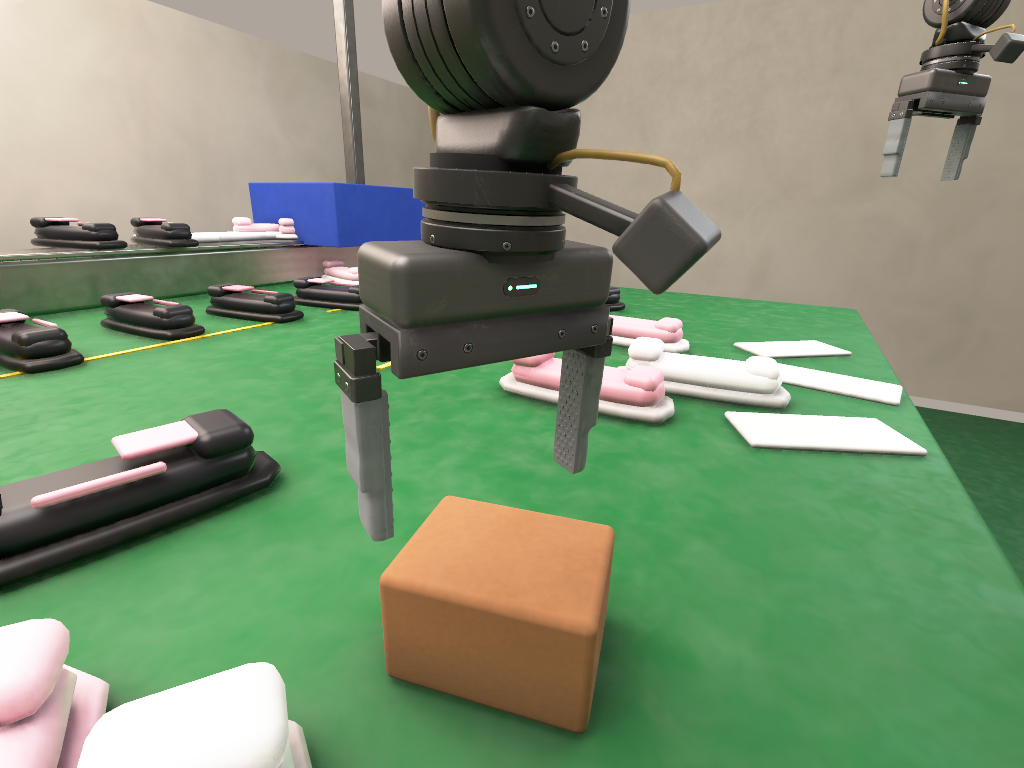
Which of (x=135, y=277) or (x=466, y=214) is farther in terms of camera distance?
(x=135, y=277)

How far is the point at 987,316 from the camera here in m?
2.787

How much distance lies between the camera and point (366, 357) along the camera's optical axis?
0.200 metres

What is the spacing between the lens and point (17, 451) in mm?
596

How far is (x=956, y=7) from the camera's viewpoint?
2.129 ft

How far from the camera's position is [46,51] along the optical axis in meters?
1.876

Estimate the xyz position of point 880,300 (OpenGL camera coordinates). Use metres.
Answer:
(2.193, 0.497, -2.997)

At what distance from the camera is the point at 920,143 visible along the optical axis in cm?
272.3

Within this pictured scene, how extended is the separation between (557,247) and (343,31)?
2.269m

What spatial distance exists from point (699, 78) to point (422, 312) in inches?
144.81

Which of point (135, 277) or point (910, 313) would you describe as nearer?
point (135, 277)

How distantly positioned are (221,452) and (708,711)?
1.499ft

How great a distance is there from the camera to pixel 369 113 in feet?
10.725

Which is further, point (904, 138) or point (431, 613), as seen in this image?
point (904, 138)

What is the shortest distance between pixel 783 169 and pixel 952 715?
3.413 m

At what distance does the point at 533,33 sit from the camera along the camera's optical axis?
16.4 cm

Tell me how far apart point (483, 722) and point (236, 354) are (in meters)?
0.918

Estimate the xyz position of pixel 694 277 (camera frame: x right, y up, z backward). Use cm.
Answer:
(125.3, 73.1, -345.8)

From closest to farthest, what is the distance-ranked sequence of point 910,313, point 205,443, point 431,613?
point 431,613 < point 205,443 < point 910,313

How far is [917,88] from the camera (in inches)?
26.82

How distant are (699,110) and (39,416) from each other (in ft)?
11.655

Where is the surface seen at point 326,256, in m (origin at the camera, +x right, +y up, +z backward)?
(-0.746, 0.513, -2.025)

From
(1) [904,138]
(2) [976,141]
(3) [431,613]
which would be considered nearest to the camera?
(3) [431,613]
